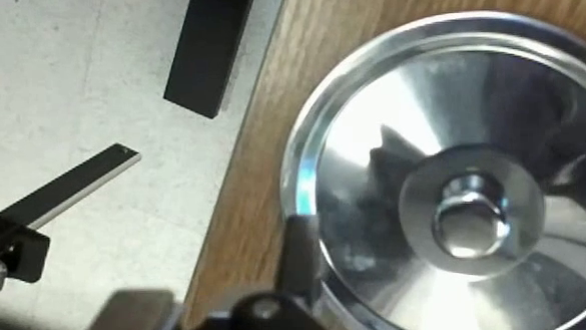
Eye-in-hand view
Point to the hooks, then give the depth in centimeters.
I'd need a view that shows the hooks, and this one doesn't.
Point to the small central knob.
[472, 221]
What's the distance between the spot at [92, 151] and the spot at [514, 77]? Use centimeters.
About 100.8 cm.
Estimate depth: the spot at [402, 269]. Use centimeters.
19.1 cm from the camera.
